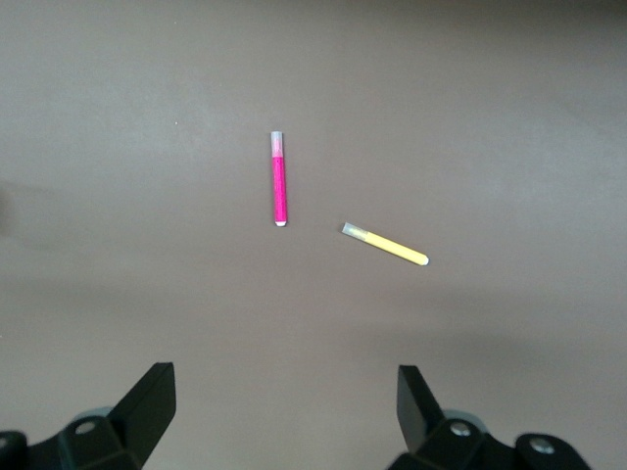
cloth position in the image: No cloth in this image
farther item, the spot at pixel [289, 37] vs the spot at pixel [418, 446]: spot at pixel [289, 37]
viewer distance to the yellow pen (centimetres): 55
